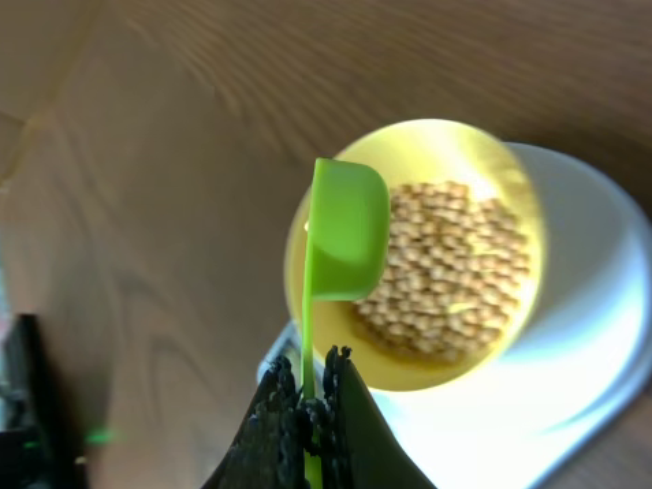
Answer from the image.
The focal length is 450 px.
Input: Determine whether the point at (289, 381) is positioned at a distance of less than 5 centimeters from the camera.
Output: no
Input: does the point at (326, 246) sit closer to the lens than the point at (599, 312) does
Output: yes
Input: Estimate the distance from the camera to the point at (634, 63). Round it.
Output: About 23 centimeters.
